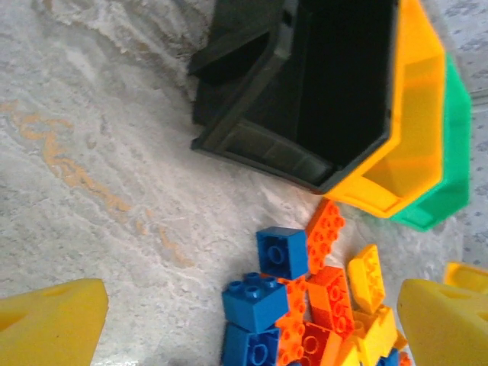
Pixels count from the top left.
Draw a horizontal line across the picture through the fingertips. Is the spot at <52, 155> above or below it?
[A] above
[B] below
[A]

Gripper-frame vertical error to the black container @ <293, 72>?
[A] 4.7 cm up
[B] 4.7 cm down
[A]

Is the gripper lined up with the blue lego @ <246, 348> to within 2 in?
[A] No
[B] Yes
[A]

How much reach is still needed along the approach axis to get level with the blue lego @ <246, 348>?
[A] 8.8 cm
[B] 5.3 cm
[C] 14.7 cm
[B]

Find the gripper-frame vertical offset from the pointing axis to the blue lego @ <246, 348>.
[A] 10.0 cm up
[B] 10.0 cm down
[B]

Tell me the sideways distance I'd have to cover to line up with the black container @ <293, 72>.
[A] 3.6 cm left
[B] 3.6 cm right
[B]

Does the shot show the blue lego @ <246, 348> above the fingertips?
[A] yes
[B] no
[B]

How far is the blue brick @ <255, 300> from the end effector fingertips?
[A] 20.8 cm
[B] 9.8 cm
[B]

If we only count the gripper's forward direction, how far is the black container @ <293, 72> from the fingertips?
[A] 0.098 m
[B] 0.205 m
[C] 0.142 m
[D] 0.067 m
[B]

